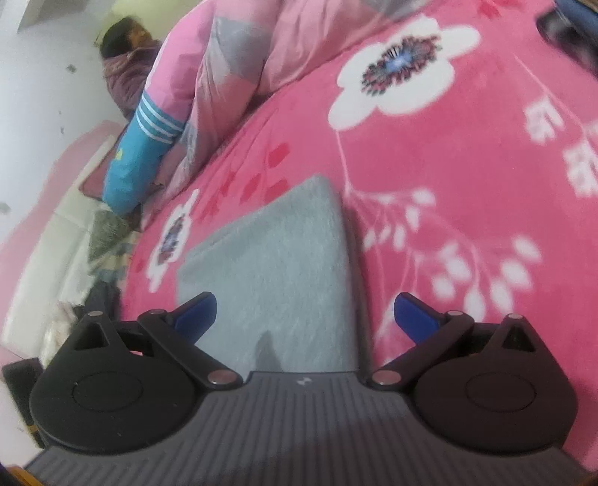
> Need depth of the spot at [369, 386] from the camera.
Its depth is about 55 millimeters.
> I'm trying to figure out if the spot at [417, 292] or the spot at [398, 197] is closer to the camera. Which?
The closer one is the spot at [417, 292].
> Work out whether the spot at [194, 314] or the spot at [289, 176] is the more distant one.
I think the spot at [289, 176].
